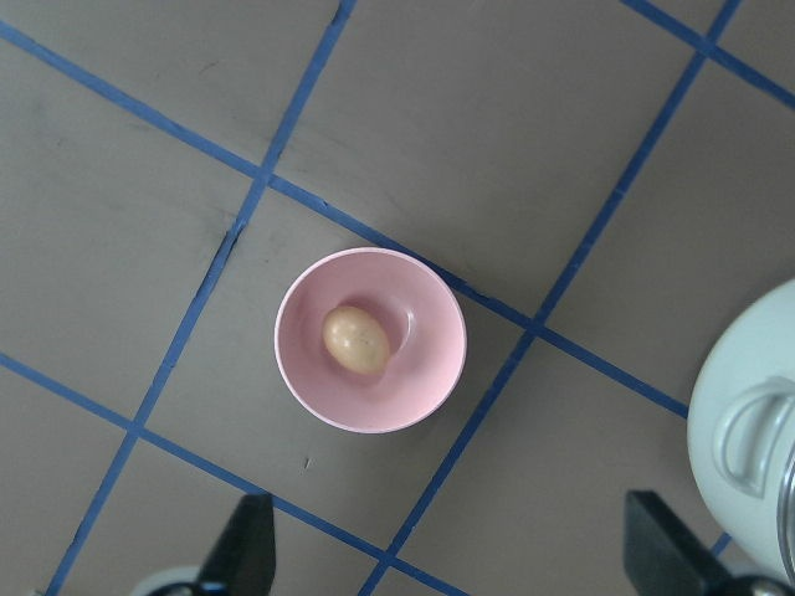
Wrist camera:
From where the picture was taken, the egg at x=354, y=338 is about 424 mm away.
At its longest, the egg at x=354, y=338 measures roughly 59 mm.
Edge to edge, the egg at x=354, y=338 spans 42 mm.
